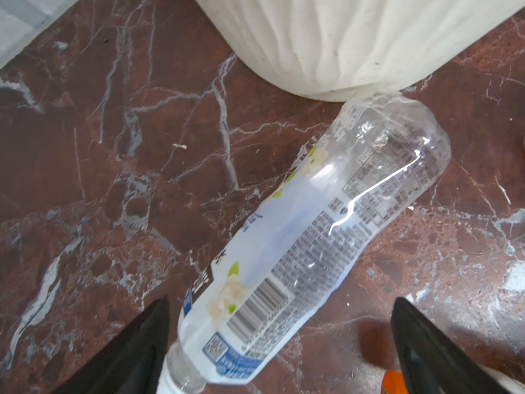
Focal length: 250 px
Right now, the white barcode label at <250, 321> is 4 cm from the gripper tips.
